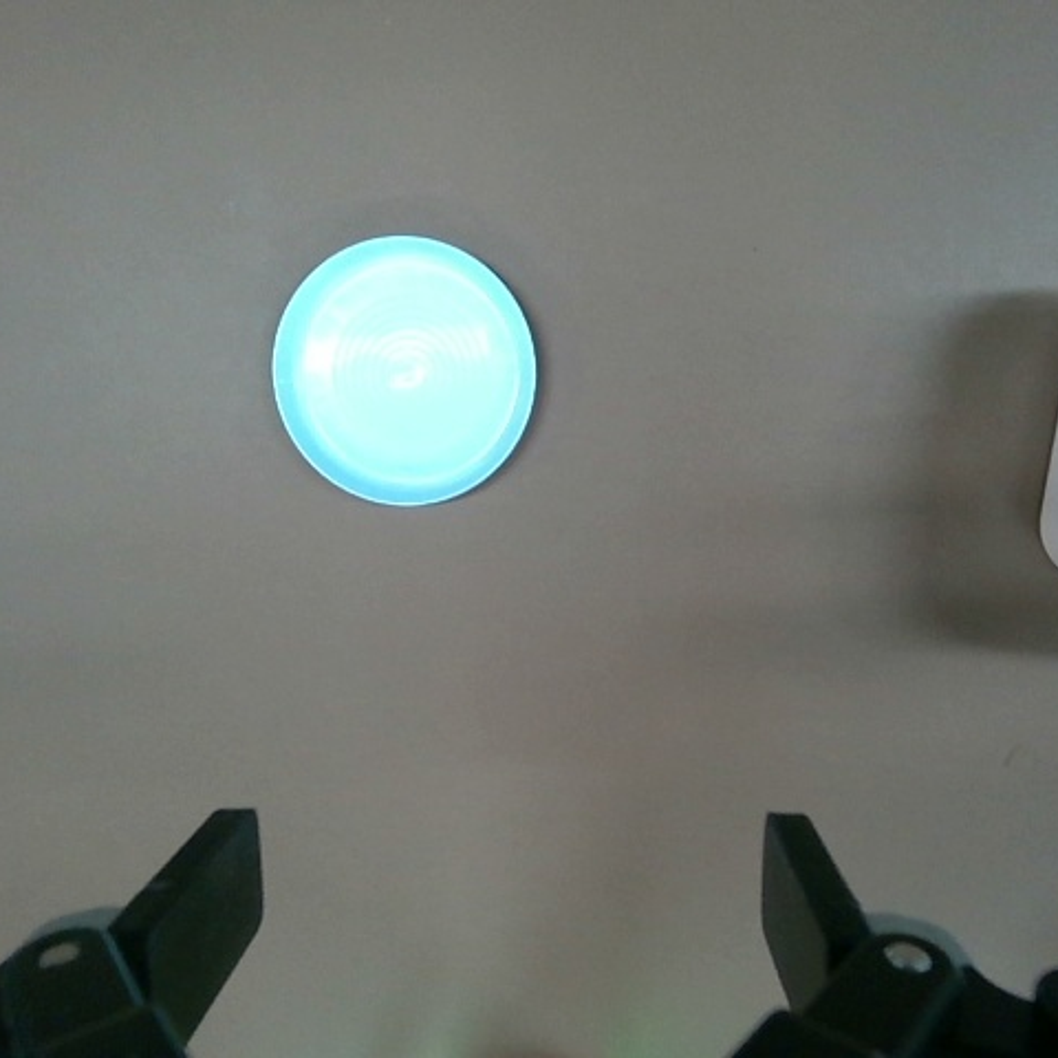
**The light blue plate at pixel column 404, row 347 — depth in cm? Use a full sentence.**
The distance from the camera to the light blue plate at pixel column 404, row 347 is 60.5 cm.

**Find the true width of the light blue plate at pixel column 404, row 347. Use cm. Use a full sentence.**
The physical width of the light blue plate at pixel column 404, row 347 comes out to 18.4 cm.

